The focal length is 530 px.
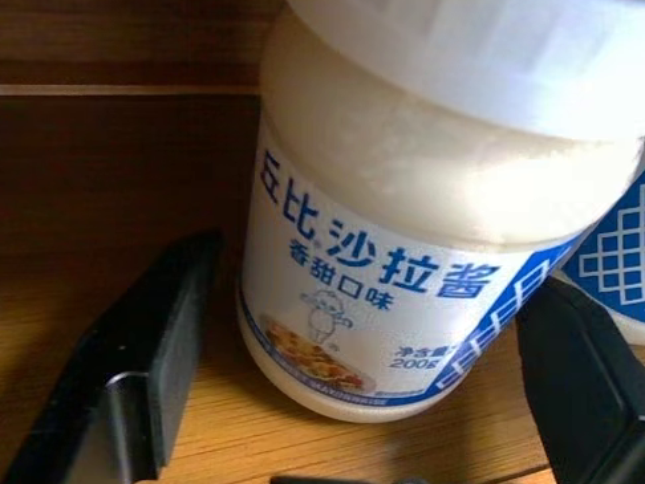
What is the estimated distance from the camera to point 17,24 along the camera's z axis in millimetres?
168

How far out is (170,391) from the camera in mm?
78

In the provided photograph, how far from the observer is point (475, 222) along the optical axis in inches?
2.65

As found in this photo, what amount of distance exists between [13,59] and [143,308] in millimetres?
142

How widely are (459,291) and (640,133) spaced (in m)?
0.032

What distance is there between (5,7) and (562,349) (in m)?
0.185

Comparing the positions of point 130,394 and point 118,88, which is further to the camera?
point 118,88

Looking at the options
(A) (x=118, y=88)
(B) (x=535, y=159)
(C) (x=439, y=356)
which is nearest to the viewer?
(B) (x=535, y=159)

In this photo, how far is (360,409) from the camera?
10.5 cm

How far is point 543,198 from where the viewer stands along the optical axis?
0.066 meters

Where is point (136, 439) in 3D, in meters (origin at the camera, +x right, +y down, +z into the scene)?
(-0.027, 0.028, 0.076)

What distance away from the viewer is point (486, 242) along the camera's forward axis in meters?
0.070

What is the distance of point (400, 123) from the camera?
0.062m

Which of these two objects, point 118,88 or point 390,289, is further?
point 118,88

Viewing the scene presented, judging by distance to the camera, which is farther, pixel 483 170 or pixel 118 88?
pixel 118 88

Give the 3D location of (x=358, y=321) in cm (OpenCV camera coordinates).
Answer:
(0.6, 1.3, 8.6)

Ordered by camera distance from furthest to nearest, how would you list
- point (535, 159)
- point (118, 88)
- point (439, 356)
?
point (118, 88)
point (439, 356)
point (535, 159)

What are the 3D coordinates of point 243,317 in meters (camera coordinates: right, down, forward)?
(-0.016, 0.015, 0.108)

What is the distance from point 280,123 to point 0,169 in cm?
11.9

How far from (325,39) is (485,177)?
2.5cm

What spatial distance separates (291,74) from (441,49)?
0.021 metres

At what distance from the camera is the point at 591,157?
0.209ft

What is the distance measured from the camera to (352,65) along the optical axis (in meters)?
0.061
